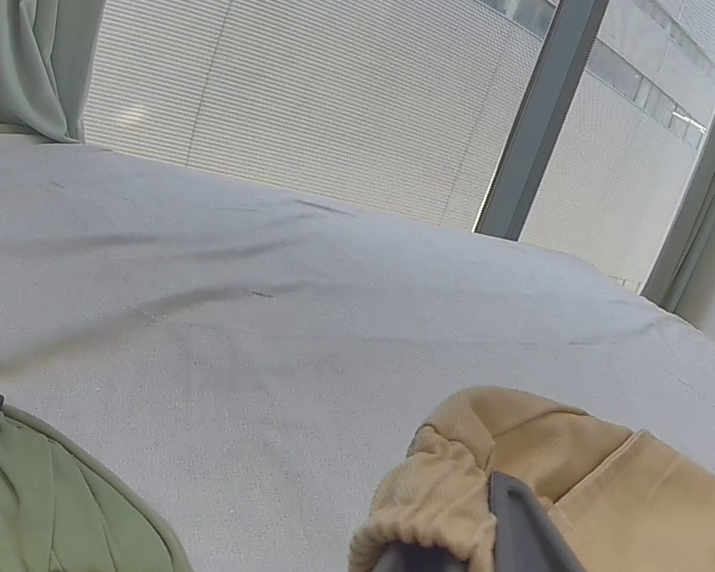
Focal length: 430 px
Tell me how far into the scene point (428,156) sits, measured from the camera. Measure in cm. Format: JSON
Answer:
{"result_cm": 133.2}
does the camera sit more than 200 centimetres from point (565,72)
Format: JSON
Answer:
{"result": false}
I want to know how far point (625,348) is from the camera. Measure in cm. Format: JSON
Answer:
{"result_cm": 69.6}
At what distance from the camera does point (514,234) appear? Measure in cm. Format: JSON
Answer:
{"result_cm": 140.6}
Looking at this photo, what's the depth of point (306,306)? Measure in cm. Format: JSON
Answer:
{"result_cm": 53.1}
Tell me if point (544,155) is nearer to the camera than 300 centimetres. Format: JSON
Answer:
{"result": true}
